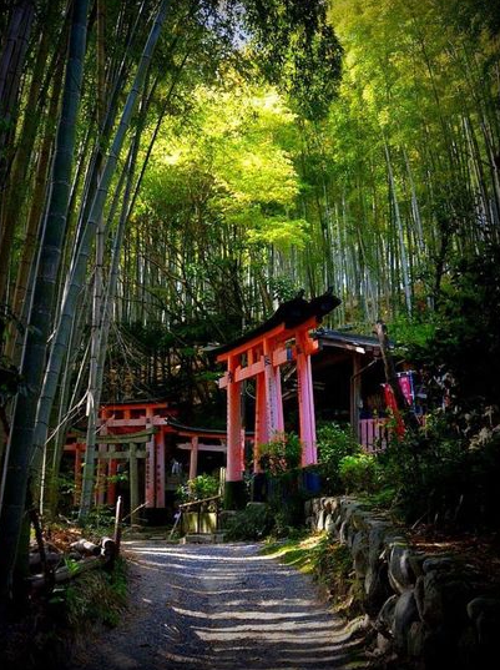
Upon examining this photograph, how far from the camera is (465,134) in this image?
7676mm

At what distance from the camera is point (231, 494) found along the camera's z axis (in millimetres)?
9023

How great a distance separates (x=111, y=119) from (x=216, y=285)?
33.7 feet

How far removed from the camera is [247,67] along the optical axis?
5.14 meters

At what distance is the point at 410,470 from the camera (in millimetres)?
3677

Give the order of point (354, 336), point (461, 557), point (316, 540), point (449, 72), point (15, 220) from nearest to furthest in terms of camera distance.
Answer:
point (461, 557) < point (15, 220) < point (316, 540) < point (449, 72) < point (354, 336)

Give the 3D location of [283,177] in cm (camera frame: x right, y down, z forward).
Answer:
(67, -315, 1079)

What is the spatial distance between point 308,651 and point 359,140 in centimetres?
1014

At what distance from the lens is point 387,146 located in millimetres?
10377

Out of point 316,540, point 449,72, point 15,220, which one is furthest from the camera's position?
point 449,72

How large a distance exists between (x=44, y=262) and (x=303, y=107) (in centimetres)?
413

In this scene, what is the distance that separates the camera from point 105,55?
174 inches

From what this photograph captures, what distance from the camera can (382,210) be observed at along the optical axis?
12.6 m

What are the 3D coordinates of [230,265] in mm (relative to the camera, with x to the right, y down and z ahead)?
(-499, -1749, 13491)

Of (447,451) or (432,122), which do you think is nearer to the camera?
(447,451)

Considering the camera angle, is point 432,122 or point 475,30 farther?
point 432,122

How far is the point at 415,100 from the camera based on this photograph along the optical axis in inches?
331

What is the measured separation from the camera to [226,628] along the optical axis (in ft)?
12.1

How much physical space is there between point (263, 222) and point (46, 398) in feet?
29.3

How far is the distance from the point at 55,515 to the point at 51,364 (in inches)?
87.3

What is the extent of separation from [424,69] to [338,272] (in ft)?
22.8

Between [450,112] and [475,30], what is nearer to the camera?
[475,30]

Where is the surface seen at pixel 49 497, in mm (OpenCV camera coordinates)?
(-1629, 1313, 4411)
